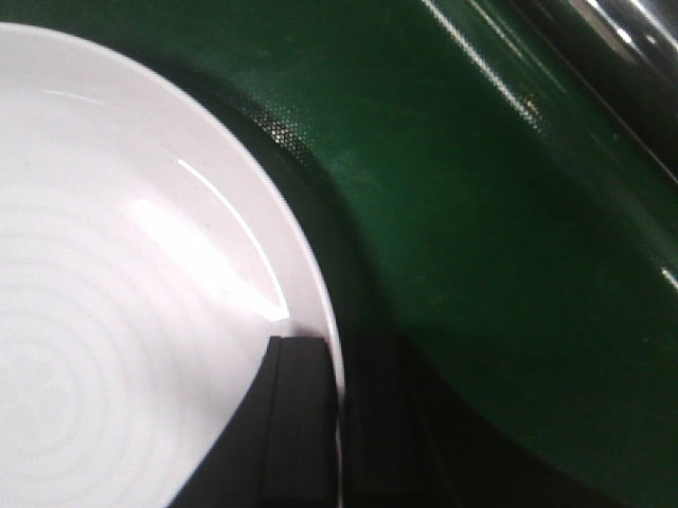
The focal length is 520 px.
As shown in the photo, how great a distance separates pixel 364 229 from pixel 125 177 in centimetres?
7.4

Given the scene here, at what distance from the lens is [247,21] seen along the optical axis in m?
0.122

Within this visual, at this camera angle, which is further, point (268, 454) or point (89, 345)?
point (89, 345)

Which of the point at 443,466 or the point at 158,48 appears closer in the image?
the point at 443,466

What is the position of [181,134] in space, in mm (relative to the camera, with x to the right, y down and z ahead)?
(-34, -23, 114)

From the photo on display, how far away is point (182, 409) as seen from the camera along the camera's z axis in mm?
157

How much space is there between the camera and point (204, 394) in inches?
6.05

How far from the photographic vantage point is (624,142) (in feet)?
0.369

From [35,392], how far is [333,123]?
0.405 feet

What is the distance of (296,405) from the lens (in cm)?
8.7

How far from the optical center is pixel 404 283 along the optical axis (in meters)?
0.123

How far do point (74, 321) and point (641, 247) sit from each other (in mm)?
152

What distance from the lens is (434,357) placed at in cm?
12.4

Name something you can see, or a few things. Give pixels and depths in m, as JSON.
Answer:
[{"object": "pinkish-white plate", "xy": [105, 319], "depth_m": 0.157}]

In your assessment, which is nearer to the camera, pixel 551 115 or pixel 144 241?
pixel 551 115

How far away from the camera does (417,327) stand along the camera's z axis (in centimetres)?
12.4

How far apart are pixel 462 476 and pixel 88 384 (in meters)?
0.130

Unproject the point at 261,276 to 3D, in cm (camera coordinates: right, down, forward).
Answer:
(-1.9, 0.9, 12.9)
